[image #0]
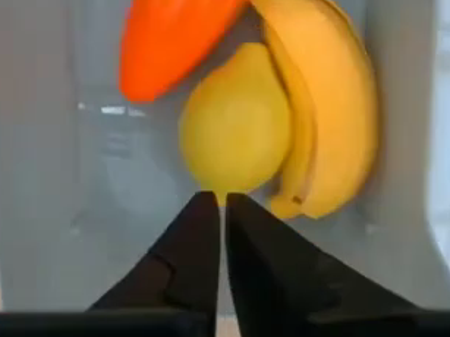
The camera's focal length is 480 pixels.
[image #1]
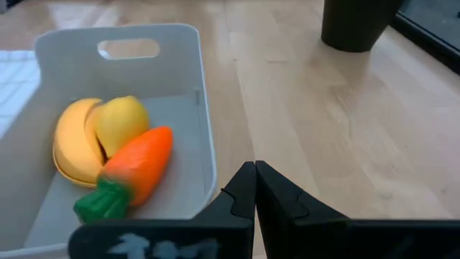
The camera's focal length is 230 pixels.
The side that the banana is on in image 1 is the left.
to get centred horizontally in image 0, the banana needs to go left.
